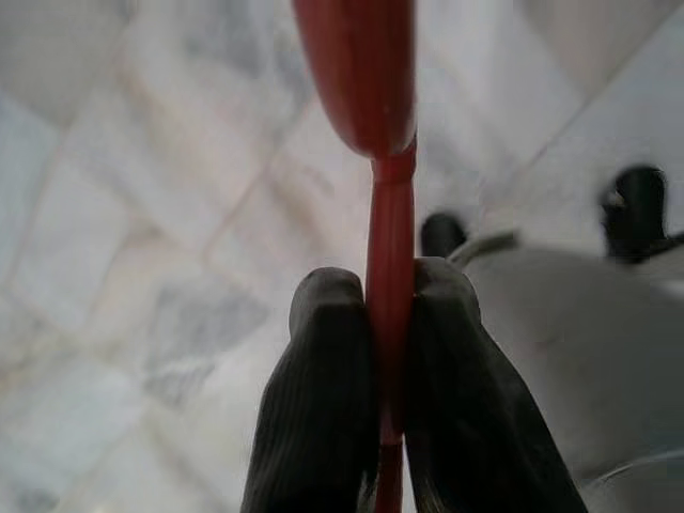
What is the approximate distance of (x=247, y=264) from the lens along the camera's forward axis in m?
0.655

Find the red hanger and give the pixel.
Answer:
(389, 245)

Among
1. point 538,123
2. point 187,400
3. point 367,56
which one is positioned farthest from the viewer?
point 187,400

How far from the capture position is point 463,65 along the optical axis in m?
0.560

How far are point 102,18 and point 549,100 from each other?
0.626 m

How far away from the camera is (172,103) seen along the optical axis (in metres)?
0.618

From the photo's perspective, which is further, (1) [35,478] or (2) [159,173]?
(1) [35,478]

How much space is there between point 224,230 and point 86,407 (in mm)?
453

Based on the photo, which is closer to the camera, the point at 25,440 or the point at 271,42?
the point at 271,42

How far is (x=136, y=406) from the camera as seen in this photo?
0.759 metres

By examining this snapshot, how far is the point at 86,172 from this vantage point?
660 millimetres

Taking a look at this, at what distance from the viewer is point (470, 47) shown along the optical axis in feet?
1.817

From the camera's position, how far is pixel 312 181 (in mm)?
616

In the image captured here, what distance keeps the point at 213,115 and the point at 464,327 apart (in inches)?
24.43

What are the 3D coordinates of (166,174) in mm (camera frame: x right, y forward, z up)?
(-268, 642, 122)

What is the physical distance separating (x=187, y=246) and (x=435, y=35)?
1.509 feet

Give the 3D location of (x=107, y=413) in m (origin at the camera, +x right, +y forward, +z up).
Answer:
(-0.432, 0.778, -0.283)

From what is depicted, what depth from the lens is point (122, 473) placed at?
80.7cm
